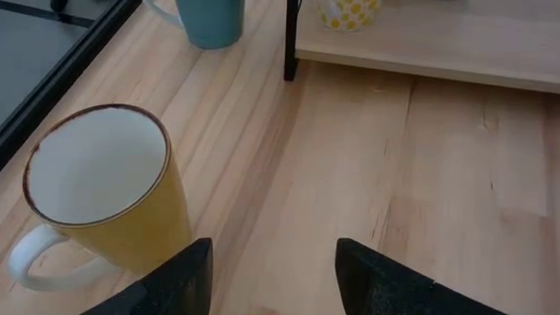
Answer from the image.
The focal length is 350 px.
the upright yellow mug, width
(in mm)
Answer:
89
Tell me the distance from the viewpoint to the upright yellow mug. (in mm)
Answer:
212
